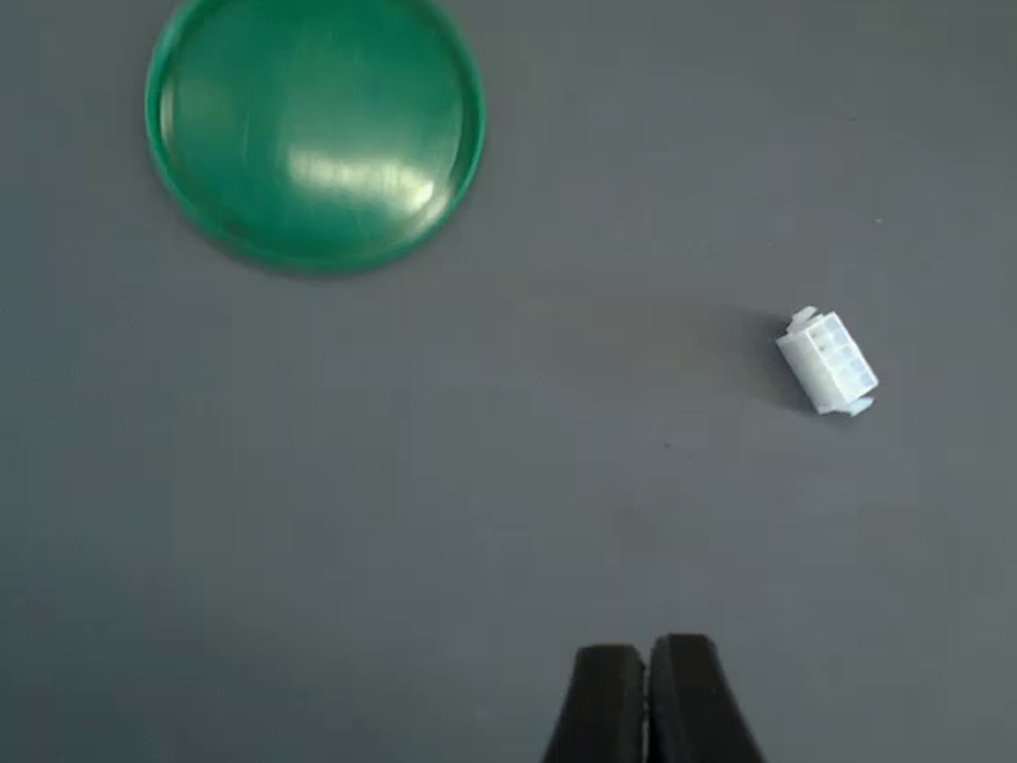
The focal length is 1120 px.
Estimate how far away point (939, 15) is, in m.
0.322
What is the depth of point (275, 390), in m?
0.301
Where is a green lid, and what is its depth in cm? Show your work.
Pixel: (312, 116)
Edges: (145, 122), (485, 122)
Size in the image = 485 - 145 = 340 px
Physical size ≈ 8.8 cm
Depth = focal length × physical size / size in the image = 1120 × 8.8 / 340 = 29.0 cm
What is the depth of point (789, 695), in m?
0.309
